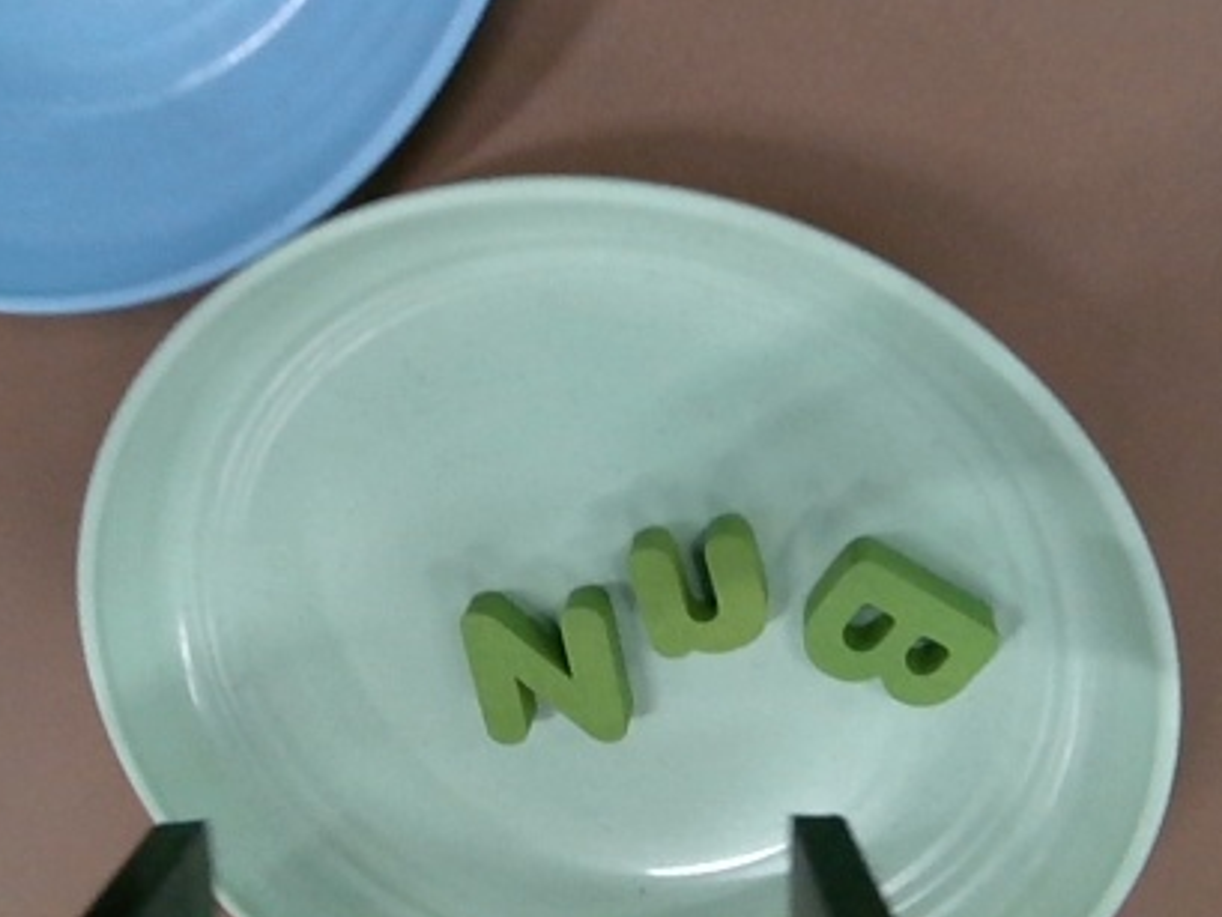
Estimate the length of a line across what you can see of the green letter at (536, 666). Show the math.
Physical size: about 3.0 cm
Edge pixels: (472, 670), (621, 661)
Size in pixels = sqrt((621 - 472)^2 + (670 - 661)^2) = 149 px
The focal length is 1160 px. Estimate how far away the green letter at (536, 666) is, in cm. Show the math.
Distance from the camera = focal length * physical size / size in pixels = 1160 * 3.0 / 149 = 23.4 cm
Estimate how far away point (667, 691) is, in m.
0.23
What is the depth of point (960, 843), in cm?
22.4
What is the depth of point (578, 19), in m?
0.19
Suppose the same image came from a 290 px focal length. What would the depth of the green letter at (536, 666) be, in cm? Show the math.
Distance from the camera = focal length * physical size / size in pixels = 290 * 3.0 / 149 = 5.8 cm
